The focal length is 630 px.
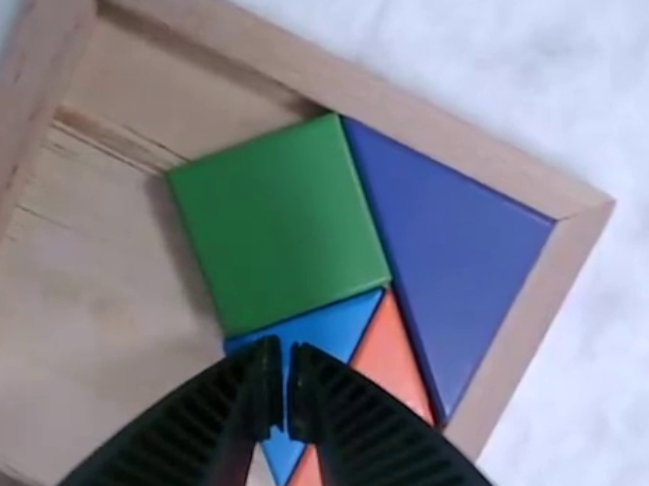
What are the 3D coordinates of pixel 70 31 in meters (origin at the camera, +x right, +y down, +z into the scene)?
(-0.048, -0.040, 0.120)

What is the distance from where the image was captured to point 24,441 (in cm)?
13.1

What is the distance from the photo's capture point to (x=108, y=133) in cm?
12.5

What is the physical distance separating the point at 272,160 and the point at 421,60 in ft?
0.121

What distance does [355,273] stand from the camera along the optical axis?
0.124 m

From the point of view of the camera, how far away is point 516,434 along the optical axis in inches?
5.50

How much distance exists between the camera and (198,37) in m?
0.121

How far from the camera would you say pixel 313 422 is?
0.108m

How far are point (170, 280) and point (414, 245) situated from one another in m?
0.050

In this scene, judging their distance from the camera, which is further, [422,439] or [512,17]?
[512,17]

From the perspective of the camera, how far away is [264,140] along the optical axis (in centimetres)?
12.1

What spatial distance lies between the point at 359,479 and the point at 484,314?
0.168 feet

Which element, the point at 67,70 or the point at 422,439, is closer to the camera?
the point at 422,439

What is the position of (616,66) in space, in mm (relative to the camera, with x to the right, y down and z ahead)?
(59, -36, 132)

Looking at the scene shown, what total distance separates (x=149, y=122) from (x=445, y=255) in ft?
0.210

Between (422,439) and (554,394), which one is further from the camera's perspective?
(554,394)

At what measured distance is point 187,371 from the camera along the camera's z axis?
13.2 centimetres

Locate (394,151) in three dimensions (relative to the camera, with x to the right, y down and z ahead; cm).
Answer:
(1.4, -1.8, 12.3)

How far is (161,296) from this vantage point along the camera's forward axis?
0.425 ft

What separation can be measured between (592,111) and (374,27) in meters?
0.048

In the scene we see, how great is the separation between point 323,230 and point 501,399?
0.168 feet
